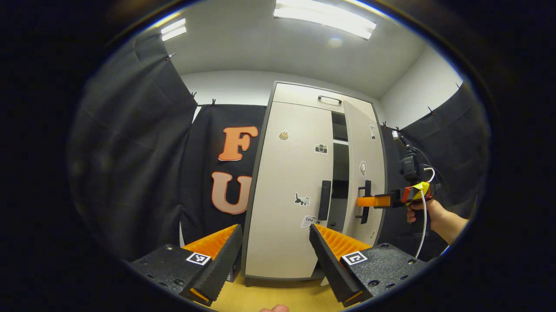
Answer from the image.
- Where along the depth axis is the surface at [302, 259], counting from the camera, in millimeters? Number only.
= 359
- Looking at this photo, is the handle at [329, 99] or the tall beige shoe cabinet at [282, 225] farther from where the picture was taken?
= handle
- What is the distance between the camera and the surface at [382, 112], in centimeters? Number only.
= 191.1
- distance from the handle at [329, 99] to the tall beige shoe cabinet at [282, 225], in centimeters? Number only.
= 62.7
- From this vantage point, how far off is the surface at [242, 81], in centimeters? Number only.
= 183.0
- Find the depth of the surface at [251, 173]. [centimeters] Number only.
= 92.0
